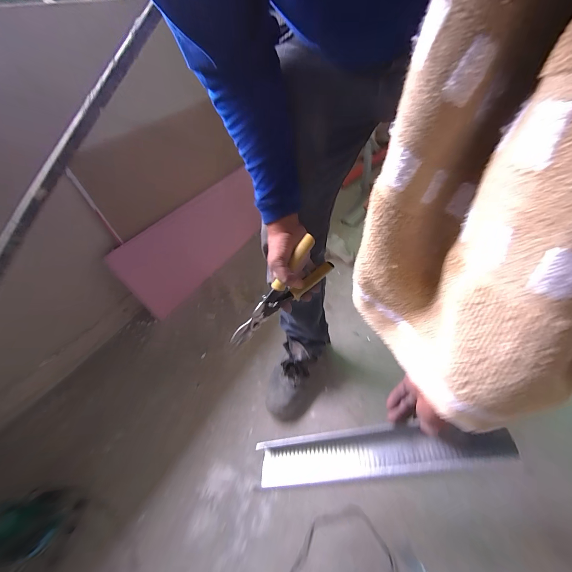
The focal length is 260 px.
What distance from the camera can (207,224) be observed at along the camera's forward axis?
3.726ft

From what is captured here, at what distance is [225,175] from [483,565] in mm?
1391

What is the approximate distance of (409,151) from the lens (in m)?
0.098

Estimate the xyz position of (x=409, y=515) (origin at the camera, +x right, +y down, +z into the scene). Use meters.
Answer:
(0.265, 0.491, 0.563)

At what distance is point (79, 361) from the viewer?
0.848m

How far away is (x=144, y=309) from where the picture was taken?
3.314 feet

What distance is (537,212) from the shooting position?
0.075 metres

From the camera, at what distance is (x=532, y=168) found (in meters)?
0.074

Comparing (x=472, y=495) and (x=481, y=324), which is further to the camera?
(x=472, y=495)

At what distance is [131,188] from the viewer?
33.91 inches

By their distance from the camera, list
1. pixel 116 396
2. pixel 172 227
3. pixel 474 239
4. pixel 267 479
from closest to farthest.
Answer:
pixel 474 239 < pixel 267 479 < pixel 116 396 < pixel 172 227

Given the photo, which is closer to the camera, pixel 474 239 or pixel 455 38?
pixel 455 38

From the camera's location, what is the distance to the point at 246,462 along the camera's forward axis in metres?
0.656

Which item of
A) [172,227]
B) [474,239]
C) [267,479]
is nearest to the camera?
[474,239]

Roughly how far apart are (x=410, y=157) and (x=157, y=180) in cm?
103.8

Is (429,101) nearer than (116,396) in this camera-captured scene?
Yes

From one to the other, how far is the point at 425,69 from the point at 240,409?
31.50 inches

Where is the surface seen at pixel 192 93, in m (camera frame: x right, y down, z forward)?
(-0.355, -0.731, 1.001)

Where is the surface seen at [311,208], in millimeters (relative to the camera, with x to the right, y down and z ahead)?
(46, -138, 471)

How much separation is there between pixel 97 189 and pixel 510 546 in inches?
51.69

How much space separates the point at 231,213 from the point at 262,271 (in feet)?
1.073

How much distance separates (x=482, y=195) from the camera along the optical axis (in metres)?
0.092

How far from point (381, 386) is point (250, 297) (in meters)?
0.556
